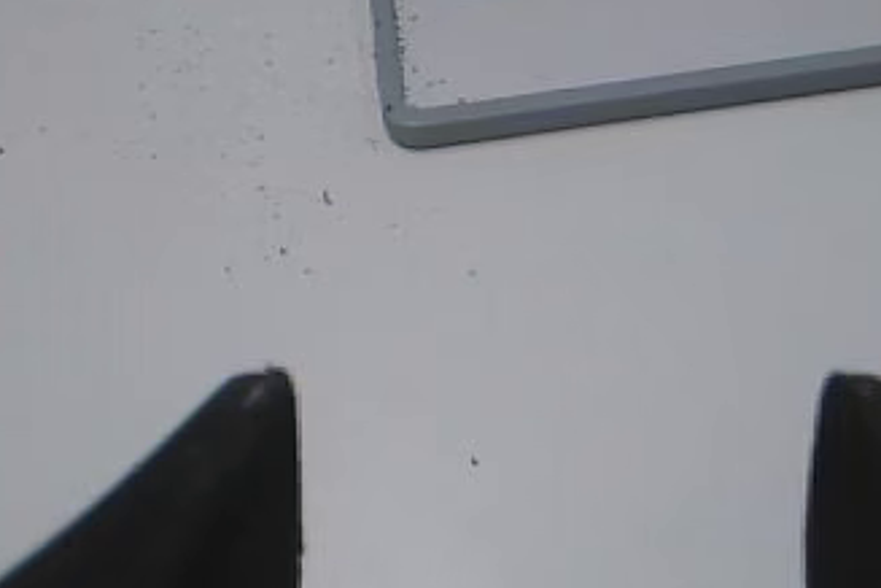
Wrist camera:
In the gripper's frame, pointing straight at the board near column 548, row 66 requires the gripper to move down.
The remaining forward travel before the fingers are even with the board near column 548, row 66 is 31 centimetres.
